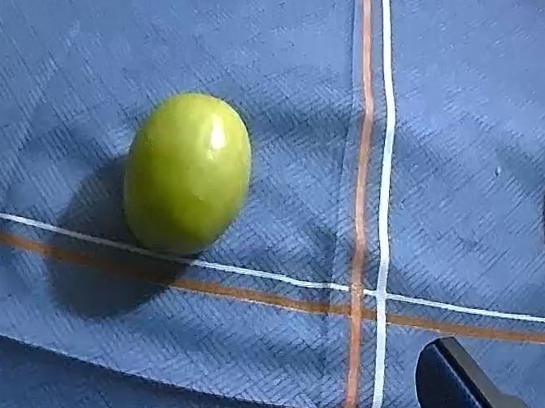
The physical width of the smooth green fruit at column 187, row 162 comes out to 3.7 cm.
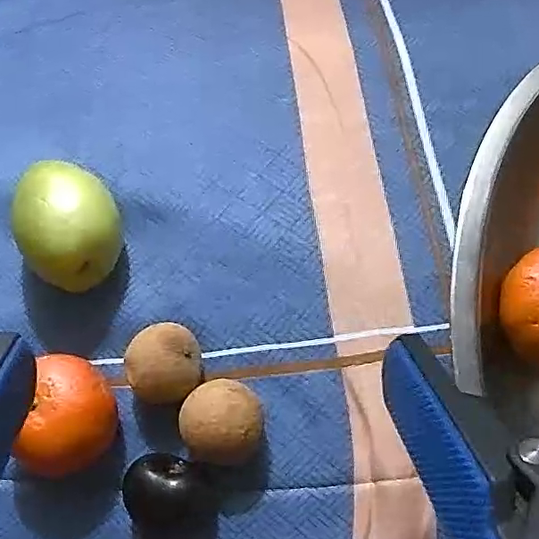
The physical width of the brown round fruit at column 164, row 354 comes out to 2.3 cm.
